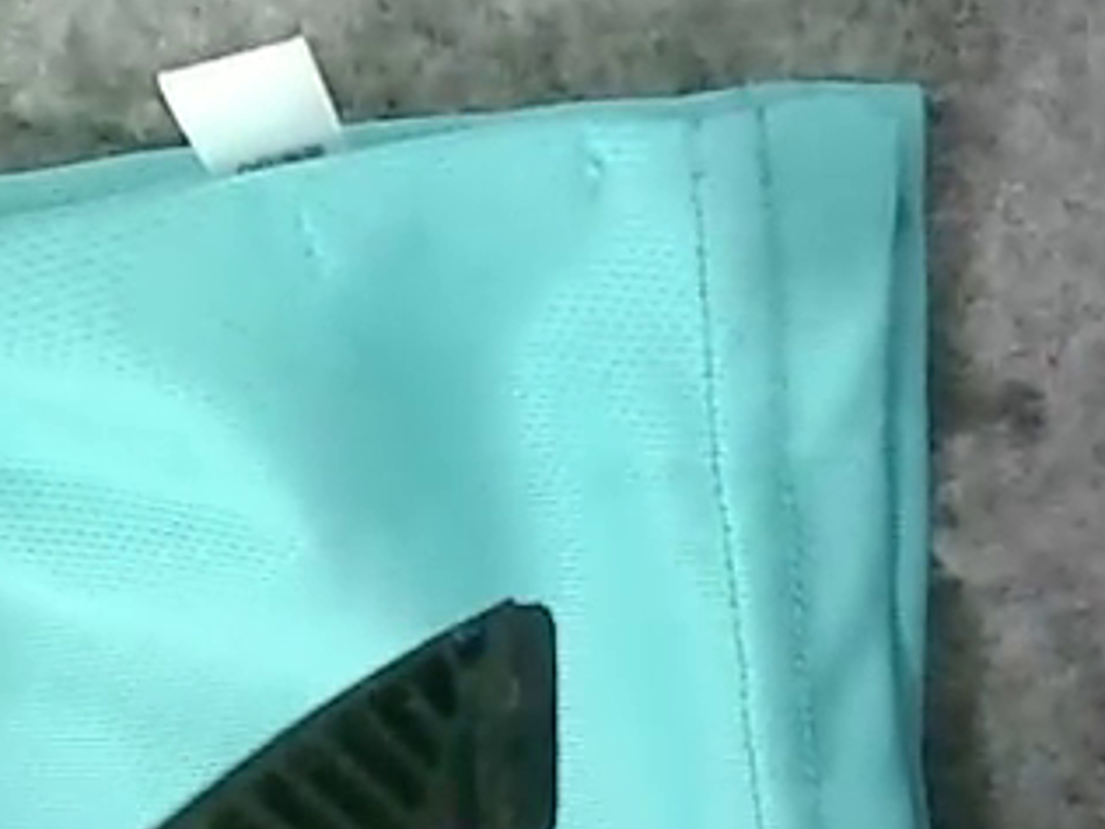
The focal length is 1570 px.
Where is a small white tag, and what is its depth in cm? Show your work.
Position in the image: (257, 103)
Endpoints: (178, 127), (326, 87)
Size in the image = sqrt((326 - 178)^2 + (127 - 87)^2) = 153 px
True size ≈ 1.6 cm
Distance from the camera = focal length * true size / size in the image = 1570 * 1.6 / 153 = 16.4 cm
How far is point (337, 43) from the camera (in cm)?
16.4
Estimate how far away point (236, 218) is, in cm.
16.8
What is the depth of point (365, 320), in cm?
17.5
